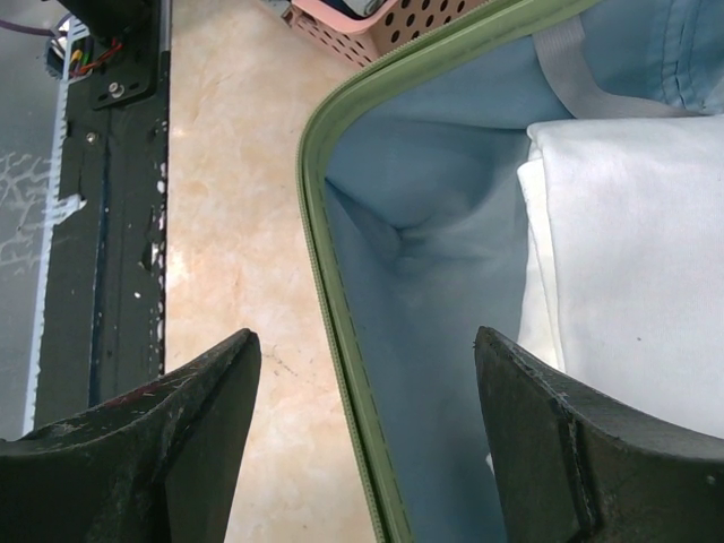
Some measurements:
(1) Is the distance from the camera to the white cloth located at 692,284 smaller than the distance from the camera to pixel 565,79? Reply YES or NO.
Solution: YES.
(2) Depth of pixel 698,448 from the viewer? [centimetres] No need to be exact.
Solution: 6 cm.
(3) How far into the scene is pixel 354,282, counting from the camera? [centimetres] No need to be exact.
Solution: 24 cm.
(4) Please report the distance between the lens and pixel 283,97. [centimetres] No need to be exact.
Solution: 41 cm.
(5) I need to know which of pixel 516,509 and pixel 304,163 is farther from the camera.
Solution: Pixel 304,163.
